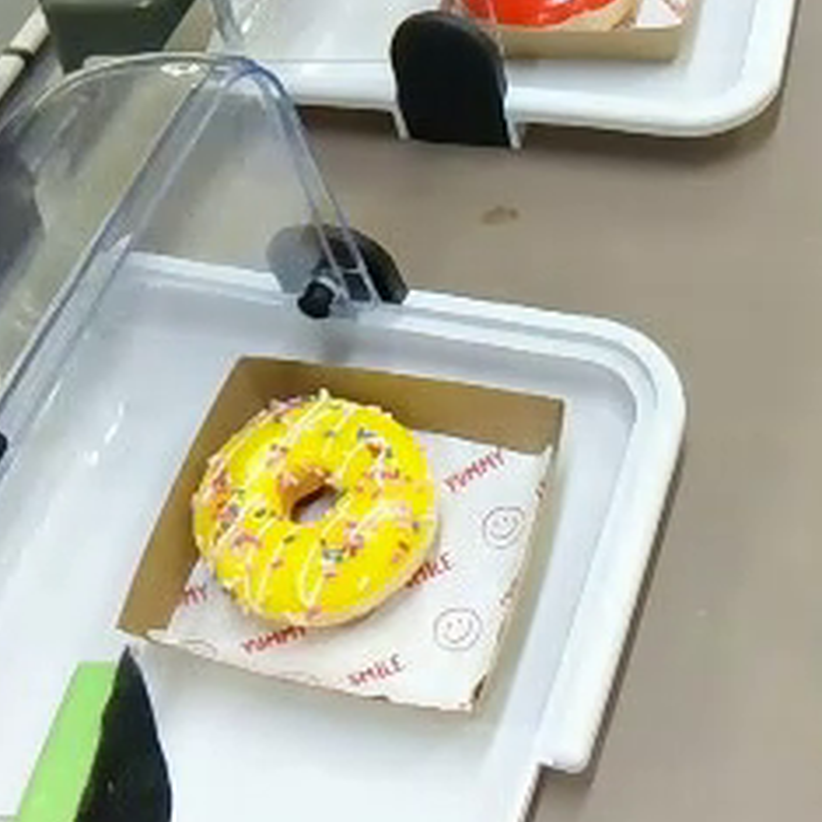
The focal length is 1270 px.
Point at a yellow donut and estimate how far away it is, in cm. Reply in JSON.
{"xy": [323, 568], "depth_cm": 45.0}
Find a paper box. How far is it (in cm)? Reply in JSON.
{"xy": [424, 648], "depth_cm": 45.1}
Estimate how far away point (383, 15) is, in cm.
68.3
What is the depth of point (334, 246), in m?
0.502
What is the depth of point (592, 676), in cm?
41.5
